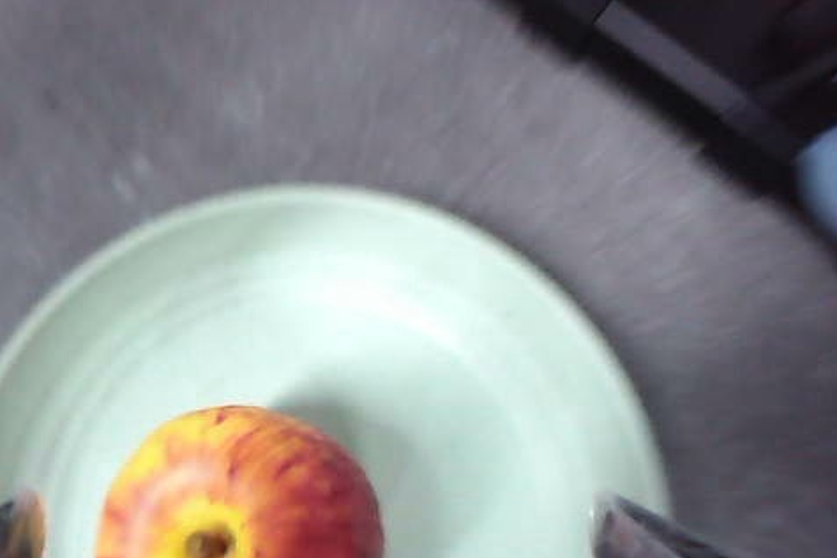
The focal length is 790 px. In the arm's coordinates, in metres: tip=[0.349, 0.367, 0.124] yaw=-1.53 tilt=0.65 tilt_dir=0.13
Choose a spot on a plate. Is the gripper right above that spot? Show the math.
Plate: at (486, 384)
Going straight down, the gripper lands at: (332, 530)
Error right in the image ≈ 0.043 m
Error up in the image ≈ 0.047 m
Image right, in the arm's axes = (cos(yaw), sin(yaw)) = (cos(-1.53), sin(-1.53)) = (0.041, -0.999)
Image up, in the arm's axes = (-sin(yaw), cos(yaw)) = (0.999, 0.041)
Move = error right × image right + error up × image up = 0.043 × (0.041, -0.999) + 0.047 × (0.999, 0.041) = (0.049, -0.041) m
New position = tip + move = (0.349, 0.367) + (0.049, -0.041) = (0.398, 0.326) m
Length of the move = √(0.049² + (-0.041)²) = 0.064 m
Lined up (within 0.02 m)? 0.064 ≥ 0.02, so no
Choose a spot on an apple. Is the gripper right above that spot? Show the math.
Apple: at (241, 546)
Going straight down, the gripper lands at: (332, 530)
Error right in the image ≈ -0.019 m
Error up in the image ≈ -0.004 m
Image right, in the arm's axes = (cos(yaw), sin(yaw)) = (cos(-1.53), sin(-1.53)) = (0.041, -0.999)
Image up, in the arm's axes = (-sin(yaw), cos(yaw)) = (0.999, 0.041)
Move = error right × image right + error up × image up = -0.019 × (0.041, -0.999) + (-0.004) × (0.999, 0.041) = (-0.005, 0.019) m
New position = tip + move = (0.349, 0.367) + (-0.005, 0.019) = (0.344, 0.386) m
Length of the move = √((-0.005)² + 0.019²) = 0.01965 m
Lined up (within 0.02 m)? 0.01965 < 0.02, so yes
